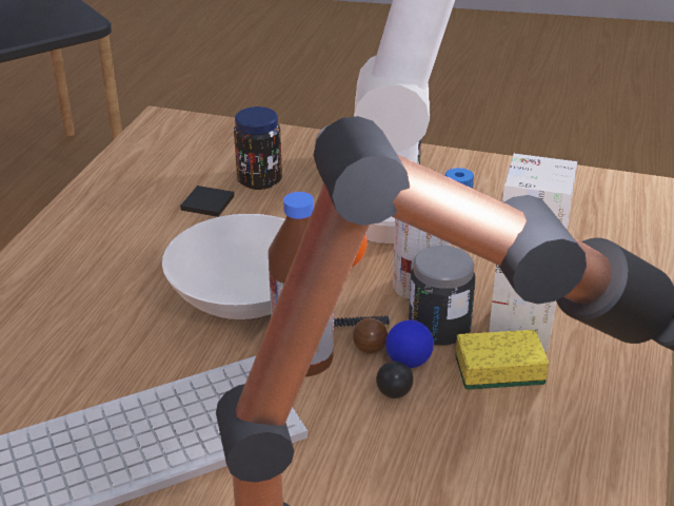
Input: From the camera's point of view, which is nearer: the jar @ [257, 148] or the ball @ [394, 380]?
Output: the ball
Input: does the camera sit more than 200 cm from the surface at [583, 167]
(yes/no)
Output: no
Input: what depth is the surface at [445, 359] at
Output: 111.9 cm
Input: Tell me if the surface at [440, 131] is farther away than the keyboard @ [123, 445]. (yes/no)
Output: yes
